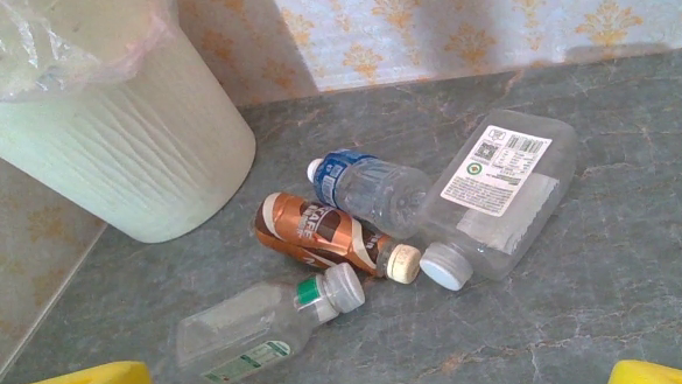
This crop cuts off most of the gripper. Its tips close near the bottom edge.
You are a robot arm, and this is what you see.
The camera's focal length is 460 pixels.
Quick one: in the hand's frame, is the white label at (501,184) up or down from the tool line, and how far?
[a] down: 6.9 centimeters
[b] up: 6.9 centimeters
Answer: a
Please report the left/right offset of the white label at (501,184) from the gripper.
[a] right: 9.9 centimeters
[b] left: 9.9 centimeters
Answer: a
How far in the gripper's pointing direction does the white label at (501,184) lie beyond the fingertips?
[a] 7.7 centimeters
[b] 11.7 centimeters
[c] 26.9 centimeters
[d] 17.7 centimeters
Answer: c
